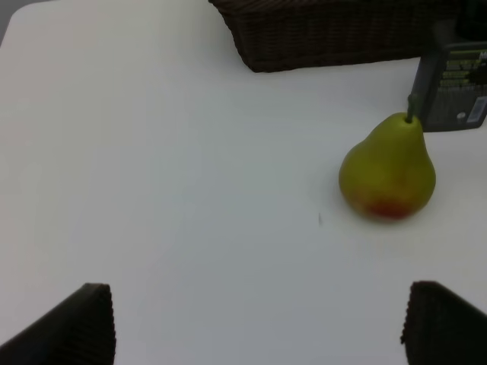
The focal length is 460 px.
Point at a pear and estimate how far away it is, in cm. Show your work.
Position in the image: (388, 176)
Edges: (353, 207), (425, 144)
Size in the image = √((425 − 353)² + (207 − 144)²) = 96 px
Actual size ≈ 7.0 cm
Distance = focal length × actual size ÷ size in the image = 460 × 7.0 ÷ 96 = 33.5 cm
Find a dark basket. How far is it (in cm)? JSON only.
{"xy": [279, 34], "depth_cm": 45.3}
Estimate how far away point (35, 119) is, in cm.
45.2
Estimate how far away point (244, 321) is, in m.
0.32
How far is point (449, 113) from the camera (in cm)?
40.2
